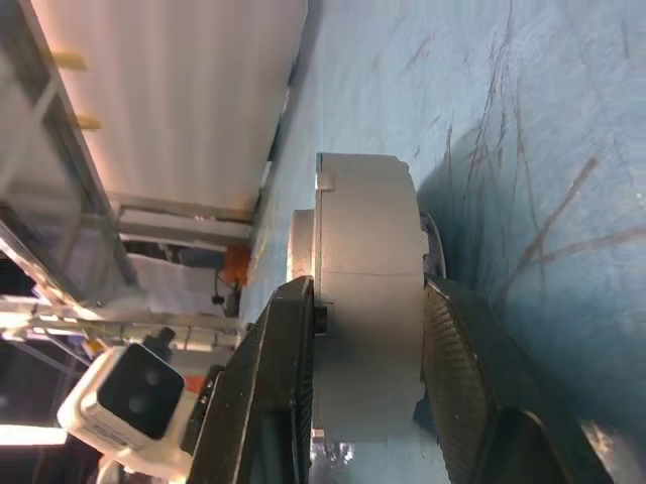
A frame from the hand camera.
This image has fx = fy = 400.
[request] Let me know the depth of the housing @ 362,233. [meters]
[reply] Approximately 0.097 m.
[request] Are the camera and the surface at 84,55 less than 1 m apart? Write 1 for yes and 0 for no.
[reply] 1
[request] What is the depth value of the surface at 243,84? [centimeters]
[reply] Approximately 72.4 cm.
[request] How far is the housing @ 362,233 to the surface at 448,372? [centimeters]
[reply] Approximately 3.7 cm.
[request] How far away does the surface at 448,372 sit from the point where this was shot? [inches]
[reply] Approximately 3.0 in.
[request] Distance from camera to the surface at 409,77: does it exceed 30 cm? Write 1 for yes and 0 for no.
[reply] 0
